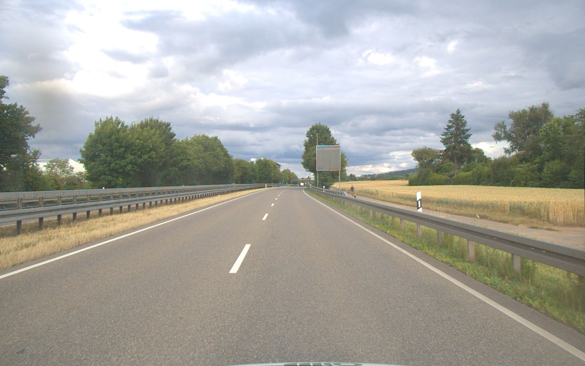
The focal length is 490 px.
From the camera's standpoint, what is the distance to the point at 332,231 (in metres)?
15.0

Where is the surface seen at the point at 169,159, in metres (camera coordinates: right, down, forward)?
(-19.73, -2.98, 75.85)

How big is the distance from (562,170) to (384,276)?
6751 centimetres

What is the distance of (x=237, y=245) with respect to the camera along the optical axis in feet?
38.3

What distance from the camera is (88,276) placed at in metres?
7.72

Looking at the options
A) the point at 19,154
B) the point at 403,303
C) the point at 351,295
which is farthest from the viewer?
the point at 19,154

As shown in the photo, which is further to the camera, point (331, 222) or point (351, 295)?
point (331, 222)

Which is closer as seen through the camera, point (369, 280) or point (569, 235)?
point (369, 280)

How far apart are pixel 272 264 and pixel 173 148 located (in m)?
70.7

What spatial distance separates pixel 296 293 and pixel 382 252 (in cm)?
426

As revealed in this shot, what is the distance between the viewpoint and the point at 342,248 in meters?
11.3

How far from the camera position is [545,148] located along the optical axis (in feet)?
258

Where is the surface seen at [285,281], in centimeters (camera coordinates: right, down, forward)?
(-18, 148, 755)

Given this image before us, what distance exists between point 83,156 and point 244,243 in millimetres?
57766

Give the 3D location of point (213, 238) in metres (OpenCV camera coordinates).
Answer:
(-2.23, 1.48, 13.10)

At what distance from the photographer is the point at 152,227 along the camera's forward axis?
1586 cm

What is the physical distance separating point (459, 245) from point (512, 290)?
14.9 feet

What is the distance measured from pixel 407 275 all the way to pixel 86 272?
523 centimetres

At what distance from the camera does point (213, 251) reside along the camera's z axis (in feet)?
35.1

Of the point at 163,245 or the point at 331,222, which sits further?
the point at 331,222

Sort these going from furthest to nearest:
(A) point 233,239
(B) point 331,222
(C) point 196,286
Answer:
(B) point 331,222
(A) point 233,239
(C) point 196,286

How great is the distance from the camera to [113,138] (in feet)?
199

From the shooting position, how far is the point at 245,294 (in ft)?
21.8
